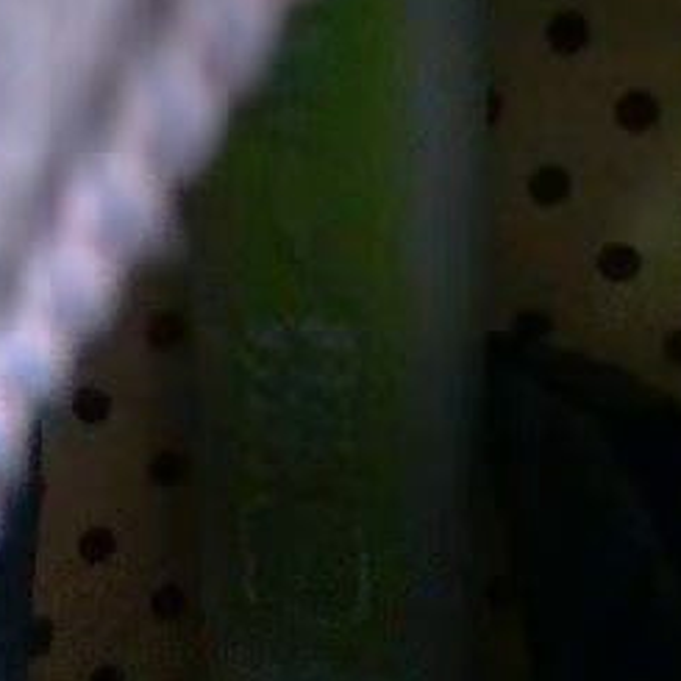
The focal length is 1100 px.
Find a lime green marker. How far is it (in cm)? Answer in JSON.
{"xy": [334, 257], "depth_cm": 7.8}
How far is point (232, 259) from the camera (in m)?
0.079
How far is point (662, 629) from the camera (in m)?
0.060
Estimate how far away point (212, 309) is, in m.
0.081
